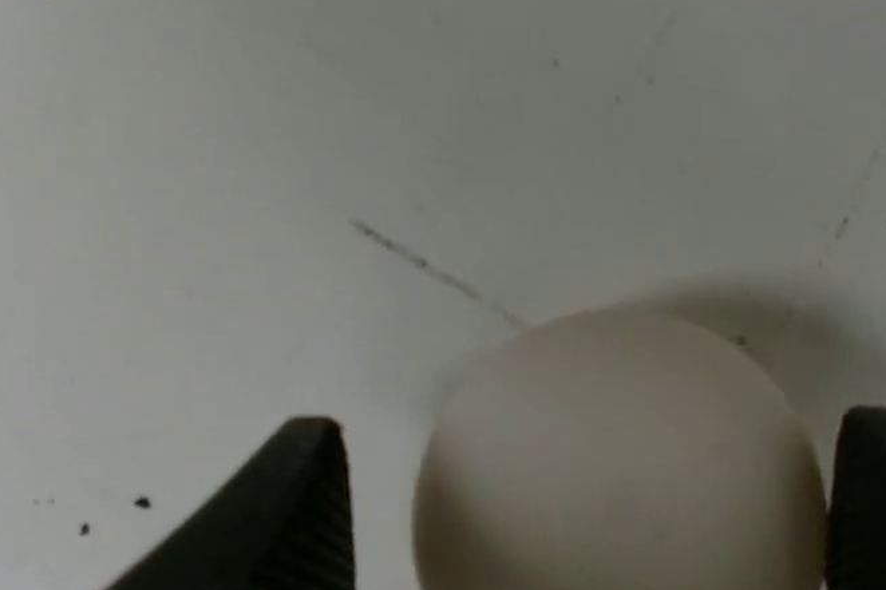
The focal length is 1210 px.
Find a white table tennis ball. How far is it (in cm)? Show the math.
Pixel: (618, 493)
Edge pixels: (419, 479), (819, 479)
Apparent size = 819 - 419 = 400 px
Actual size ~ 3.8 cm
Depth = focal length * actual size / apparent size = 1210 * 3.8 / 400 = 11.5 cm
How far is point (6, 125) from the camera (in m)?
0.13
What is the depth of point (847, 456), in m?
0.11
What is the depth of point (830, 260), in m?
0.14
